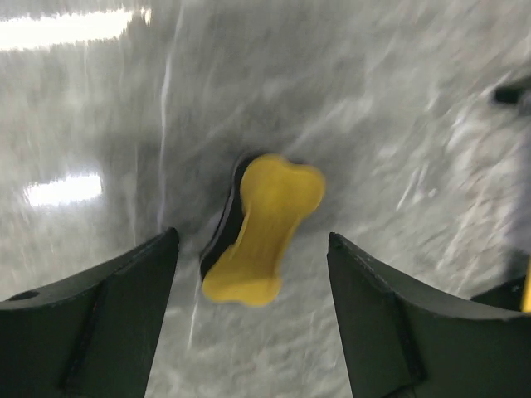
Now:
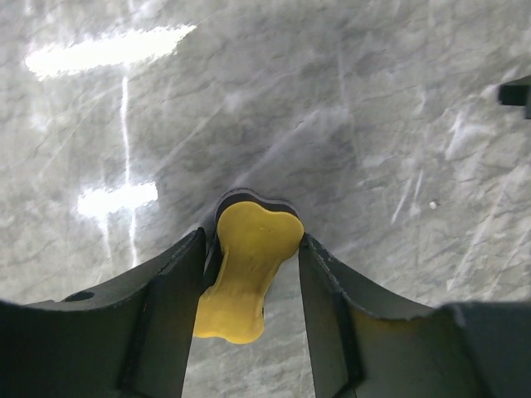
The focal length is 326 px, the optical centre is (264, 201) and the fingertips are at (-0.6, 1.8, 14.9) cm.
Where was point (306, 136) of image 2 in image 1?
[332, 126]
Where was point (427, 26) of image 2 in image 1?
[446, 28]
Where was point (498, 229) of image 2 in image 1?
[481, 215]
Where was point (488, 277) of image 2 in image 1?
[470, 257]
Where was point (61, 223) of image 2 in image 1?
[87, 208]
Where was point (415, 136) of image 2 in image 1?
[424, 130]
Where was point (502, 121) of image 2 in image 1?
[494, 119]
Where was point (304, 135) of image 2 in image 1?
[331, 125]
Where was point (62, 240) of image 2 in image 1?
[86, 225]
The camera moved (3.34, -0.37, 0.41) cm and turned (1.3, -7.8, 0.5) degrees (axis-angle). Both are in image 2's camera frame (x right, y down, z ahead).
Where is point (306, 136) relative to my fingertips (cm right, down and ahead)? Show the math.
Same point in image 1: (332, 126)
Lens distortion: small
With the camera's turn undone = (332, 126) rotated by (-1.3, 7.8, -0.5) degrees = (379, 130)
Disparity in x = 379 − 306 = 73 px
Pixels from centre = 379 − 264 = 115 px
Depth = (focal length × move right − pixels from centre × move ahead) / disparity = (326 × 3.34 − 115 × 0.41) / 73 = (1088.84 − 47.15) / 73 = 1041.69 / 73 = 14.3 cm
Right of the camera = (x − centre x) × depth / focal length = (306 − 264) × 14.3 / 326 = 1.8 cm
Down from the camera = (y − centre y) × depth / focal length = (136 − 201) × 14.3 / 326 = -2.9 cm
From the fingertips = (right, down, depth) − fingertips = (1.8, -2.9, 14.3) − (-0.6, 1.8, 14.9) = (2.4, -4.7, -0.6) cm
Between the fingers? no
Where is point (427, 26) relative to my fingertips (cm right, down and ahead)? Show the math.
Same point in image 1: (446, 28)
Lens distortion: small
With the camera's turn undone = (446, 28) rotated by (-1.3, 7.8, -0.5) degrees = (505, 20)
Disparity in x = 505 − 427 = 78 px
Pixels from centre = 505 − 264 = 241 px
Depth = (focal length × move right − pixels from centre × move ahead) / disparity = (326 × 3.34 − 241 × 0.41) / 78 = (1088.84 − 98.81) / 78 = 990.03 / 78 = 12.7 cm
Right of the camera ≈ 6.5 cm
Down from the camera ≈ -6.9 cm
From the fingertips = (right, down, depth) − fingertips = (6.5, -6.9, 12.7) − (-0.6, 1.8, 14.9) = (7.1, -8.7, -2.2) cm
Between the fingers? no
